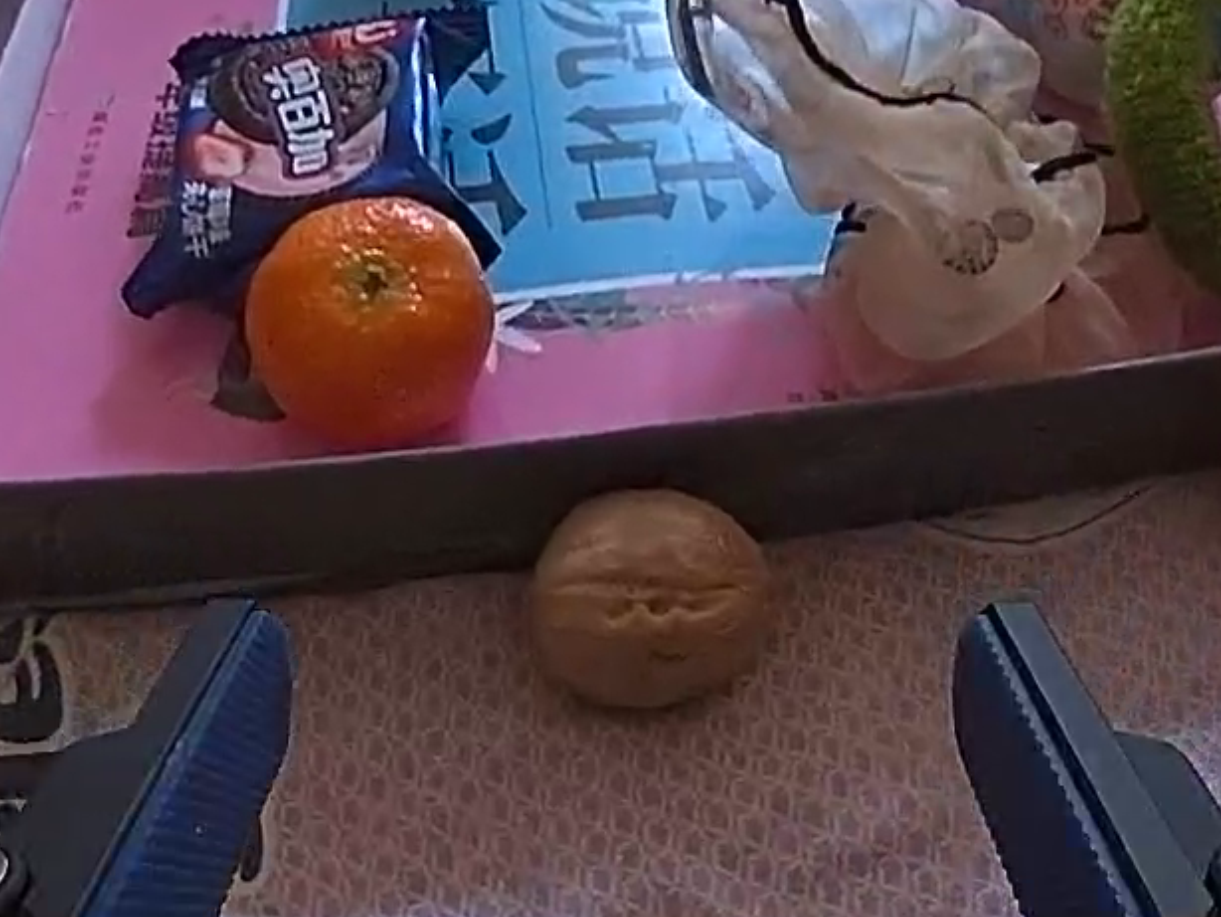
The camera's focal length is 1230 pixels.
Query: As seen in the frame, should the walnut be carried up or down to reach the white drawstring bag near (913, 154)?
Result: Up
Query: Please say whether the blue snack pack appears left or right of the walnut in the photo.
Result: Left
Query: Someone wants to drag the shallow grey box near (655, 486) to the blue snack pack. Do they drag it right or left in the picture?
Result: Left
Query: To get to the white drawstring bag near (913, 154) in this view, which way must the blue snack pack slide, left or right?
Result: Right
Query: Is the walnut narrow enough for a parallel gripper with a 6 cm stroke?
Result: Yes
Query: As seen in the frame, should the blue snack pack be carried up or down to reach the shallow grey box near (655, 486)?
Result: Down
